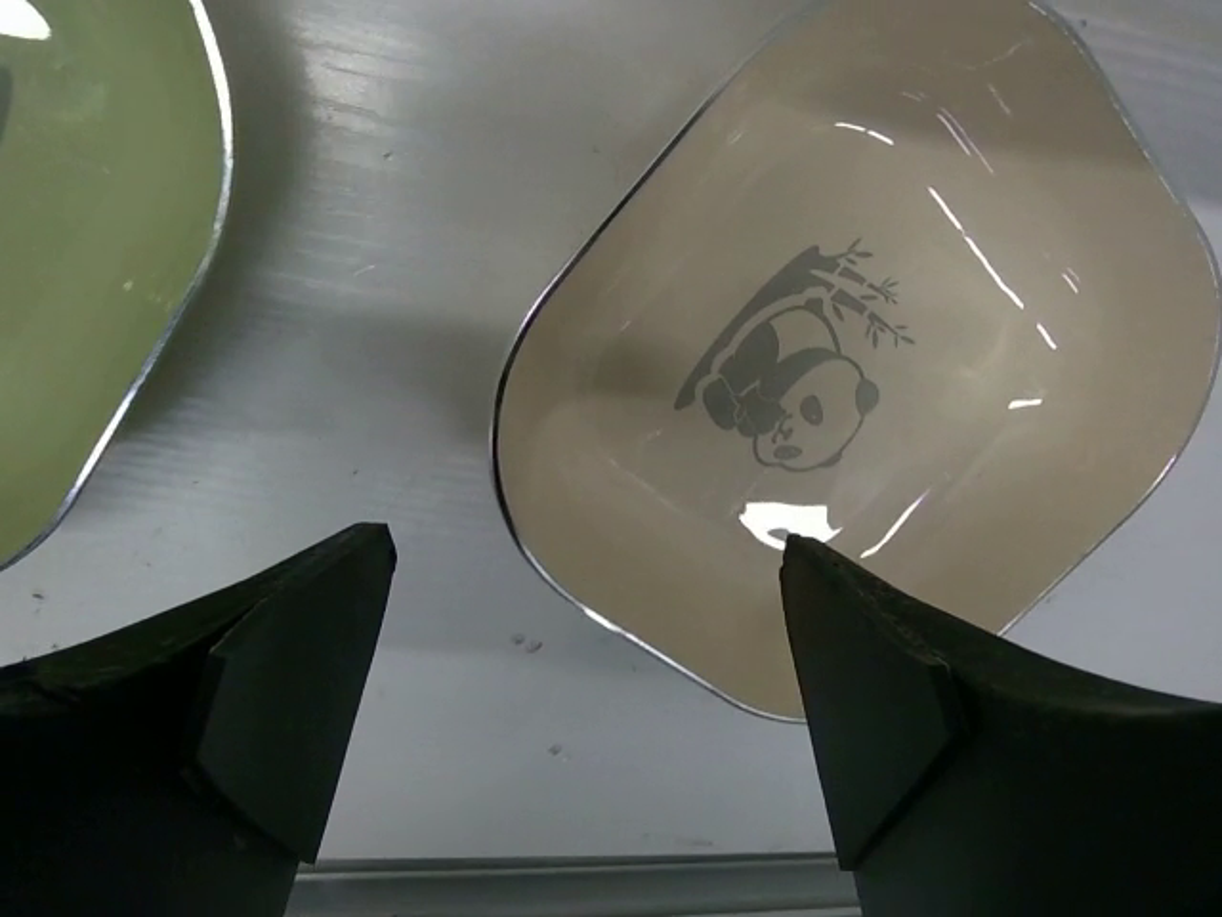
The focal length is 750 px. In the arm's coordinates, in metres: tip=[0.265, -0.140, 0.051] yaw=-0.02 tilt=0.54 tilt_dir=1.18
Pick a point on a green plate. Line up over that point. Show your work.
Green plate: pixel (117, 125)
Going straight down, the gripper lands at: (553, 476)
Gap right in the picture ≈ -0.081 m
Gap up in the picture ≈ 0.077 m
Picture right, in the arm's axes = (cos(yaw), sin(yaw)) = (cos(-0.02), sin(-0.02)) = (1.000, -0.020)
Picture up, in the arm's axes = (-sin(yaw), cos(yaw)) = (0.020, 1.000)
Move = gap right × picture right + gap up × picture up = -0.081 × (1.000, -0.020) + 0.077 × (0.020, 1.000) = (-0.079, 0.079) m
Target = tip + move = (0.265, -0.140) + (-0.079, 0.079) = (0.186, -0.061) m
Distance to move = √((-0.079)² + 0.079²) = 0.112 m
Lined up before moving (within 0.02 m)? 0.112 ≥ 0.02, so no
